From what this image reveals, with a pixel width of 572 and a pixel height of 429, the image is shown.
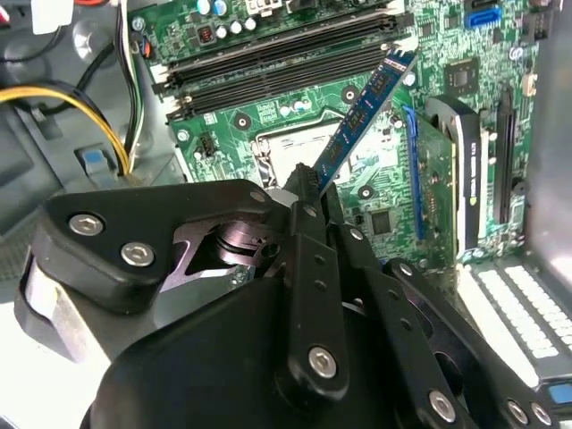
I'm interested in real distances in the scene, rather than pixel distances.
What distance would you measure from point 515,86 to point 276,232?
20.9 centimetres

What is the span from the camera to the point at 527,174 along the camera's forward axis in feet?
0.858

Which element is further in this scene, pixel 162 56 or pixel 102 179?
pixel 102 179

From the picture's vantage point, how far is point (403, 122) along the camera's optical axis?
0.244m

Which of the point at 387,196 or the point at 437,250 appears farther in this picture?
the point at 387,196

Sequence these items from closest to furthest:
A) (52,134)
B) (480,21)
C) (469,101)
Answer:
(480,21)
(469,101)
(52,134)

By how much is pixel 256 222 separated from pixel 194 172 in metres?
0.162

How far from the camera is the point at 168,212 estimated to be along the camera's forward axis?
0.294 ft

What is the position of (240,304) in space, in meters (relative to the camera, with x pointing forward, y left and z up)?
(0.079, 0.010, -0.021)

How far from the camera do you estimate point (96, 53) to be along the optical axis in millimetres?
234

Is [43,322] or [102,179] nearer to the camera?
[43,322]

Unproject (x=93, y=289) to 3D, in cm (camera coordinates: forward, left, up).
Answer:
(7.0, 3.8, -1.5)

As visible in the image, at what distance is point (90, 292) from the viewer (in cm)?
7.0

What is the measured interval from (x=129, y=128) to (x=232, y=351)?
0.695 ft

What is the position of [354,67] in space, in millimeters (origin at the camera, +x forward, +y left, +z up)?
(225, -44, 92)

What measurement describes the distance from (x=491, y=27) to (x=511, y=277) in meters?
0.187

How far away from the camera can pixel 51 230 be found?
0.069 metres

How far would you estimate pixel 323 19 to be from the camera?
21.1 centimetres

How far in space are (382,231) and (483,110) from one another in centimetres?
11.3

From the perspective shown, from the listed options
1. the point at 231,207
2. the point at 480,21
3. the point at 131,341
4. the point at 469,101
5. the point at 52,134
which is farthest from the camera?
the point at 52,134

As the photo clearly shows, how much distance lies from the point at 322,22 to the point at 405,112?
80 mm

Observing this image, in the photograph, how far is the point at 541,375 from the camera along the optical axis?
21.0 cm

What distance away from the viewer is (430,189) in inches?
9.06
